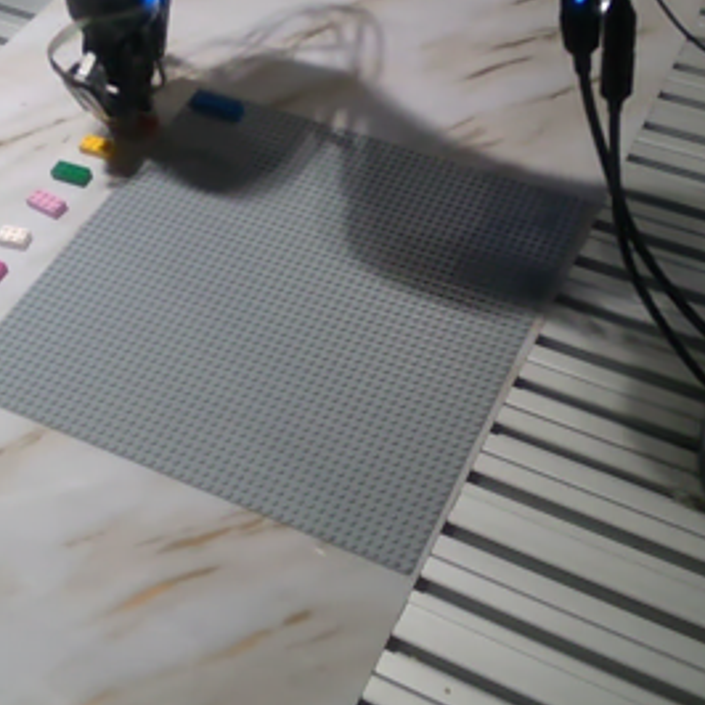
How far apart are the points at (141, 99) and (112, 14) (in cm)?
15.2
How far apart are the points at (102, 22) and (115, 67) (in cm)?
5.8
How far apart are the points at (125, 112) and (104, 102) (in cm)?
4.7
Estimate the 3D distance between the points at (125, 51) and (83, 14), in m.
0.052
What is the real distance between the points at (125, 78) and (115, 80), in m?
0.010
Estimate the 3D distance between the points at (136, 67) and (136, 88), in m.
0.026
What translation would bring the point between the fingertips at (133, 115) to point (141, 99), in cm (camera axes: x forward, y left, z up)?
0.6, -0.6, 1.5
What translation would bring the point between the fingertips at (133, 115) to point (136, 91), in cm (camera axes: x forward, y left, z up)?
0.1, -0.2, 2.2
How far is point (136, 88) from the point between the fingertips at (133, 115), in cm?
2.4
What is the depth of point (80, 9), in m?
0.977
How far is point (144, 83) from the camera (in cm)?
109.9
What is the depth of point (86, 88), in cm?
100.0
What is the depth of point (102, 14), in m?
0.973
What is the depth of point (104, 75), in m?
1.044
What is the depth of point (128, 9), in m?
0.974
